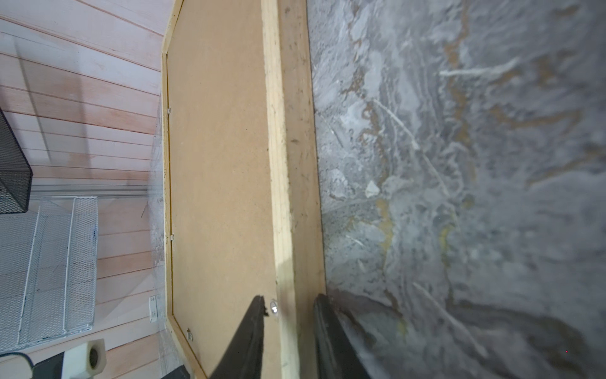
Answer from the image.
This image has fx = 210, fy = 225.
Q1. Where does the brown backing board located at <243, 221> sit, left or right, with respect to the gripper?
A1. Pretty sure it's left.

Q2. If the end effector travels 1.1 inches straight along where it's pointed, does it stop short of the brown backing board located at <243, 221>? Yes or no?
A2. Yes

